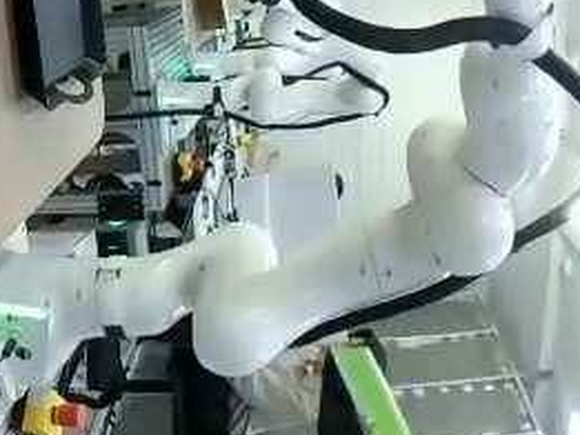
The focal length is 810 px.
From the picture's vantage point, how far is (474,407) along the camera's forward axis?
4977 mm

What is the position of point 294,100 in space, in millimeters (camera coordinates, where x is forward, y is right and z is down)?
(3039, 22, -439)

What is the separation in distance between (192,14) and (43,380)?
1.82 m

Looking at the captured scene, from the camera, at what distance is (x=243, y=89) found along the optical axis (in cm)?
297.0

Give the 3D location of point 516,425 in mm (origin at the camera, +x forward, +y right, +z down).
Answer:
(4807, 1432, 1297)

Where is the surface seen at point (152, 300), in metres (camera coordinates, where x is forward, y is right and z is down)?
(1.083, -0.184, 0.115)

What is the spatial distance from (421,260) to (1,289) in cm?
56.6

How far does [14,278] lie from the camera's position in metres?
1.08

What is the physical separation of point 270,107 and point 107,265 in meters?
1.99

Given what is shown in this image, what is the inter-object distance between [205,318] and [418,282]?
0.28 m

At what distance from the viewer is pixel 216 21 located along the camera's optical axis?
2712 millimetres

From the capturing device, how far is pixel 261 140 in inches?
126.54

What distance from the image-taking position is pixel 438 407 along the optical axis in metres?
5.02

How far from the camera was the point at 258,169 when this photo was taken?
3.23 meters

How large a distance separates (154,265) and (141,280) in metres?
0.03

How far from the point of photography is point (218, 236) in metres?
1.14

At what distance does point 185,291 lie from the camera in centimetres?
109.9
